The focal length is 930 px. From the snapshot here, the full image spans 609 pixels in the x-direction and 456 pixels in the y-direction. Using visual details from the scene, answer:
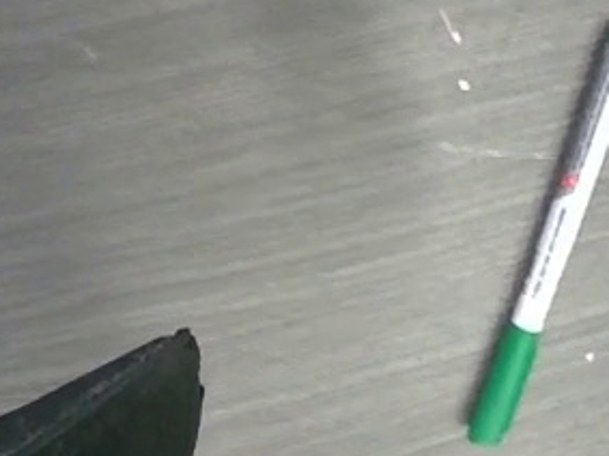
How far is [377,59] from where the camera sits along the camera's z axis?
0.28 m

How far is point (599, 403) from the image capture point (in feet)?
1.02

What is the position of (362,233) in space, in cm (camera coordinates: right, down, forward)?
(1.9, 0.2, 29.1)

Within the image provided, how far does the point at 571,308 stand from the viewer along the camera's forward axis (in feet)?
0.99

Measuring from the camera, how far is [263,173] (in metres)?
0.28

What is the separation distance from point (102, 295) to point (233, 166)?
0.181ft

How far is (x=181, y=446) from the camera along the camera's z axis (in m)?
0.15

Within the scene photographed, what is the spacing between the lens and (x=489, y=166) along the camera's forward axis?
28.7cm

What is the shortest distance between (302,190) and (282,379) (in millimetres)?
62

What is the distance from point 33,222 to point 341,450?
0.12 meters

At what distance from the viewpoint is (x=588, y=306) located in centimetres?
30.1

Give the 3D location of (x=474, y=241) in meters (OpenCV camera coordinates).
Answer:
(0.055, 0.005, 0.293)

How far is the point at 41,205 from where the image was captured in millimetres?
285

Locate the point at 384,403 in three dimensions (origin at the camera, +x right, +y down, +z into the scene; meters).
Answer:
(0.027, 0.058, 0.306)

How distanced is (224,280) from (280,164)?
0.04 meters

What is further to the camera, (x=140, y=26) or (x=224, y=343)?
(x=224, y=343)

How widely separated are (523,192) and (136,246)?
0.12m

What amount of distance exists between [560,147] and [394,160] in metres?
0.05

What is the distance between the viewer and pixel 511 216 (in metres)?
0.29
